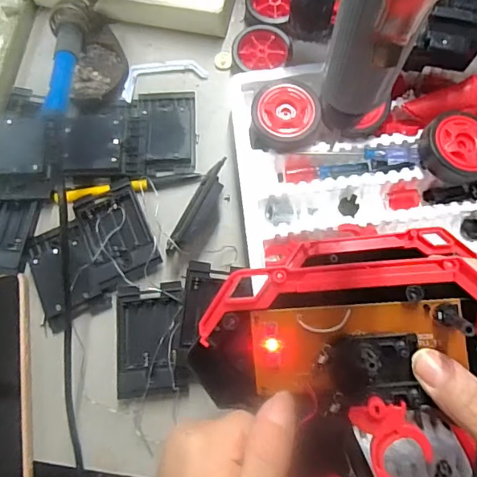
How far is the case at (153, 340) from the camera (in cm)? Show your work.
Edges: (150, 288), (149, 396)
Real size: about 8.6 cm
Apparent size = sqrt((150 - 149)^2 + (396 - 288)^2) = 108 px
Focal length: about 450 px
Distance = focal length * real size / apparent size = 450 * 8.6 / 108 = 35.8 cm
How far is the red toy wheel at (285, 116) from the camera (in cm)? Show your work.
Edges: (285, 81), (285, 152)
Real size: about 6.1 cm
Apparent size = 152 - 81 = 71 px
Distance = focal length * real size / apparent size = 450 * 6.1 / 71 = 38.7 cm
